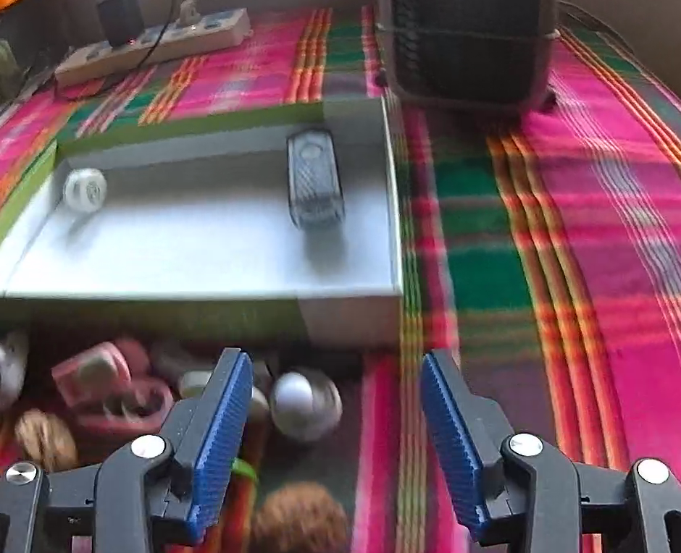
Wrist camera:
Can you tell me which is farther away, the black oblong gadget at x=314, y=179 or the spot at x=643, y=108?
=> spot at x=643, y=108
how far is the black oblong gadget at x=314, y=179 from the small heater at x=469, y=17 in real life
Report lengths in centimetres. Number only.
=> 14.2
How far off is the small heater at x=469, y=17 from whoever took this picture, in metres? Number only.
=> 0.229
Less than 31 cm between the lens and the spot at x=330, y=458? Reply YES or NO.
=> YES
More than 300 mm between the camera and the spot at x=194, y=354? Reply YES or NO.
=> NO
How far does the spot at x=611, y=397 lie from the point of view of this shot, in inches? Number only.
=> 6.0
